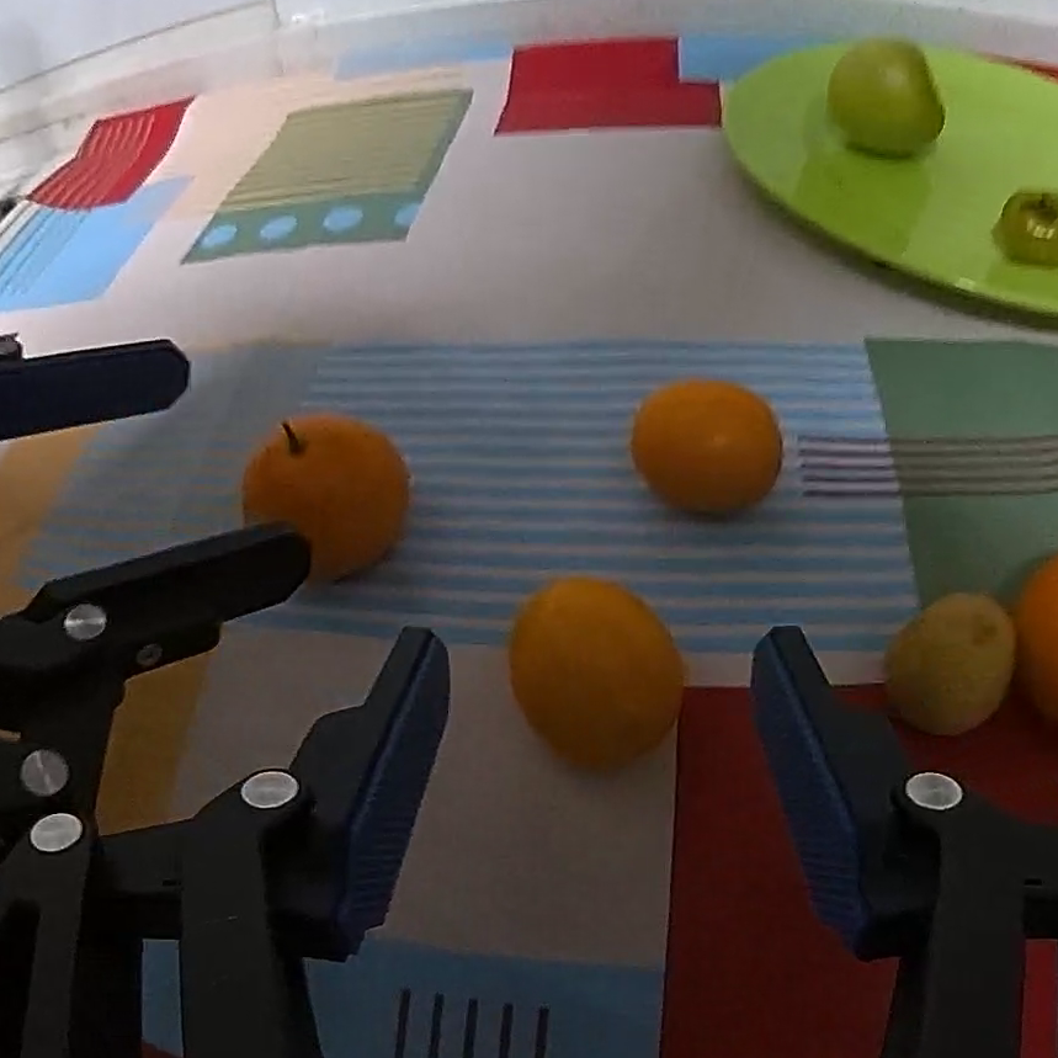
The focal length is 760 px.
Q1. If this image were projected onto a thin translucent screen, which side of the yellowish fruit at 947,668 would the orange at 591,662 seem to be on, left or right, to someone standing beside the projector?
A1. Left.

Q2. If you average the pixel positions of the orange at 591,662 and the yellowish fruit at 947,668, is the result to the right or left of the orange at 591,662?
A2. Right.

